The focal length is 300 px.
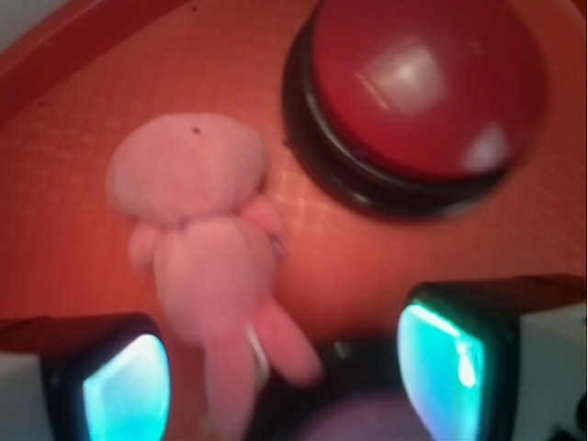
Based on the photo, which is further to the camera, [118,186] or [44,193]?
[44,193]

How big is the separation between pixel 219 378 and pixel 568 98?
158mm

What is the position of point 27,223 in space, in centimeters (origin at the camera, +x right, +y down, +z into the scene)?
(-9.5, 0.0, 10.7)

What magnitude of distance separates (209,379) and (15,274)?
88 mm

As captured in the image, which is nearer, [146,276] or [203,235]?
[203,235]

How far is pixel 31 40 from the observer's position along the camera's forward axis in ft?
0.330

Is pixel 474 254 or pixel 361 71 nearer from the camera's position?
pixel 361 71

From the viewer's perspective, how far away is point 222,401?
0.258 ft

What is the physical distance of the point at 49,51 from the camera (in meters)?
0.104

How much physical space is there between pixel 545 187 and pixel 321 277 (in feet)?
0.285

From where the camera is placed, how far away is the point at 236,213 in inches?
3.28

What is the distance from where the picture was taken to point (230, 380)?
7.8 cm

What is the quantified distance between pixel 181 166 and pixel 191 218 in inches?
0.54

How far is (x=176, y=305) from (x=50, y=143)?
3.41 inches

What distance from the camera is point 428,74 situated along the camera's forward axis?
2.91 inches

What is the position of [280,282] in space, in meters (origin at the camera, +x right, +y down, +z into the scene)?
(0.000, 0.019, 0.101)

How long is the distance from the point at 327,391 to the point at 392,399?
17 mm

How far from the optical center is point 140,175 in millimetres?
79

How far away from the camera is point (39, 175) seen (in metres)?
0.108

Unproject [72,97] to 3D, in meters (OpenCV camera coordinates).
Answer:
(-0.080, -0.049, 0.111)

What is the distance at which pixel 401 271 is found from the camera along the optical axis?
10.0cm
